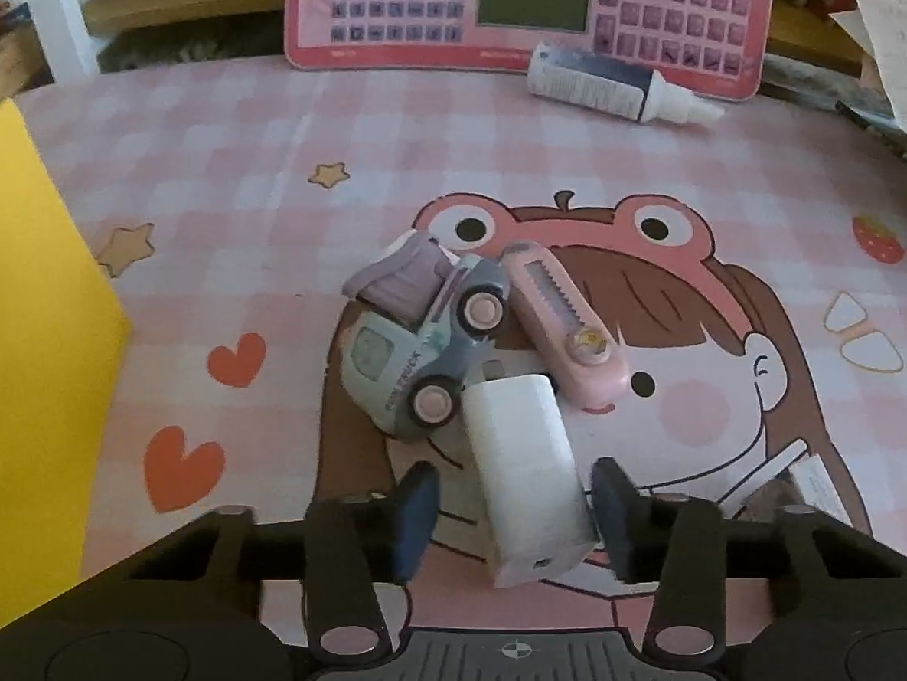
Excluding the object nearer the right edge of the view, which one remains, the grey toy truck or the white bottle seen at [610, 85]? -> the grey toy truck
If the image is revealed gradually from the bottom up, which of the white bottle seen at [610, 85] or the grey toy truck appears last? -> the white bottle
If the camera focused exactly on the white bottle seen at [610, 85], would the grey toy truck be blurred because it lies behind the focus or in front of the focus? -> in front of the focus
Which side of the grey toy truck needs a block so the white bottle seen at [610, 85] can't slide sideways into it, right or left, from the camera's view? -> right
